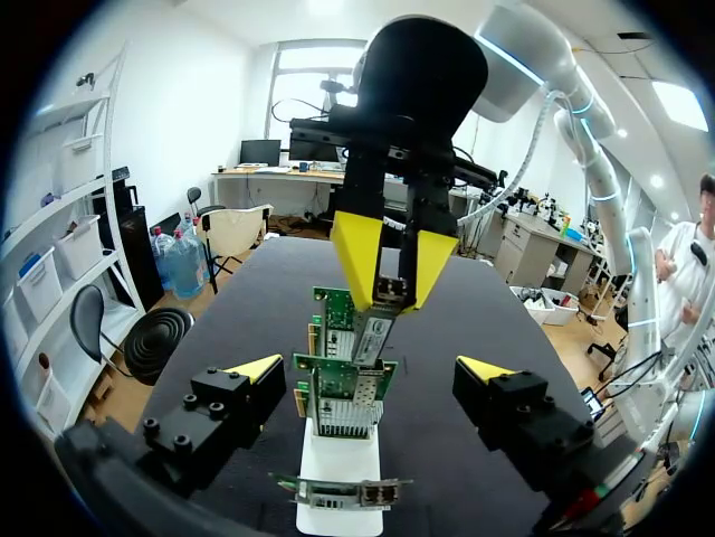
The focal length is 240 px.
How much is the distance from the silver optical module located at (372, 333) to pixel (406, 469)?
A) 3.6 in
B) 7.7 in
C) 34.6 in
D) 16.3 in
B)

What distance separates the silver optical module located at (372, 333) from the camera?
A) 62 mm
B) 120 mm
B)

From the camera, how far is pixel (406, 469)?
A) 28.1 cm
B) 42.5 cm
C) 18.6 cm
C)

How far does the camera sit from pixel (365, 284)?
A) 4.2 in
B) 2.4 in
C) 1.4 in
A)

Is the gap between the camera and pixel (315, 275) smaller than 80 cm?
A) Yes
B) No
A)

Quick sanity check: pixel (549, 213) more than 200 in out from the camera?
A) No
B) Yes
A)

